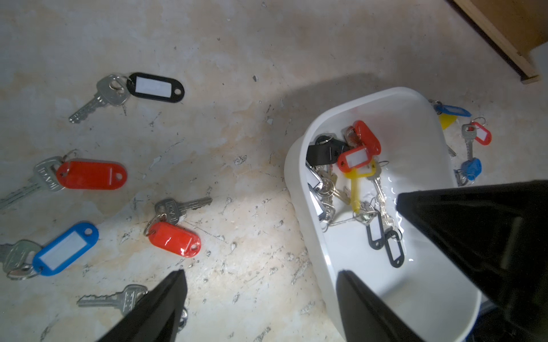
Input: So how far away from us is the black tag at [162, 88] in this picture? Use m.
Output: Roughly 0.183 m.
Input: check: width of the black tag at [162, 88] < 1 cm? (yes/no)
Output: No
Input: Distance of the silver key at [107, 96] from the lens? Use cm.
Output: About 17.1 cm from the camera.
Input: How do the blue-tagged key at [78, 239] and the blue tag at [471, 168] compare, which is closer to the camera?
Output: The blue-tagged key, by the look of it.
